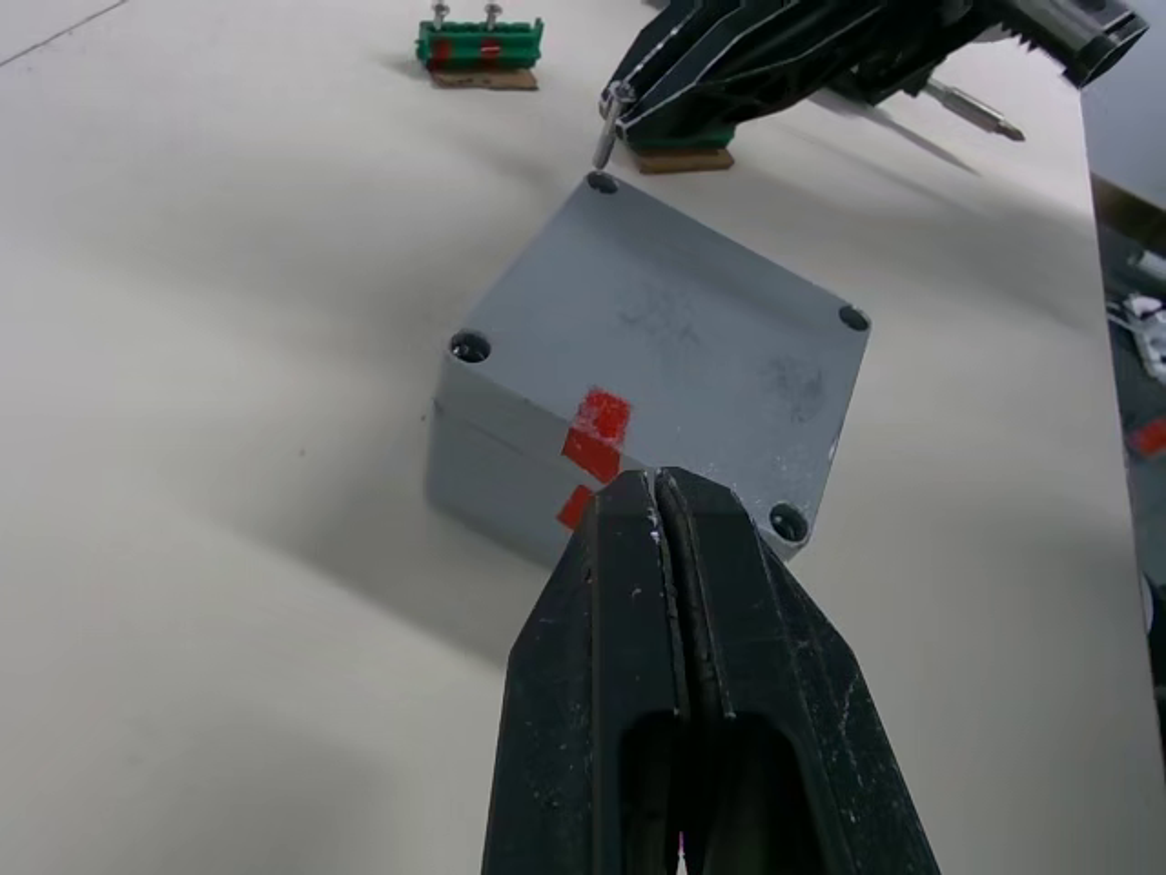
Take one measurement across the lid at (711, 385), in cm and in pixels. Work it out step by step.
Actual span ≈ 7.4 cm
Opposite edges: (502, 280), (833, 446)
Span in pixels = √((833 - 502)² + (446 - 280)²) = 370 px
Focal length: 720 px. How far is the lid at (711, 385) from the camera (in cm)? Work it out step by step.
Distance = focal length × actual span / span in pixels = 720 × 7.4 / 370 = 14.4 cm
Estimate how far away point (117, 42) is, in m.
0.231
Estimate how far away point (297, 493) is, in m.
0.160
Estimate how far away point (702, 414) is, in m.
0.137
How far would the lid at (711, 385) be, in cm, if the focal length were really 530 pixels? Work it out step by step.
Distance = focal length × actual span / span in pixels = 530 × 7.4 / 370 = 10.6 cm
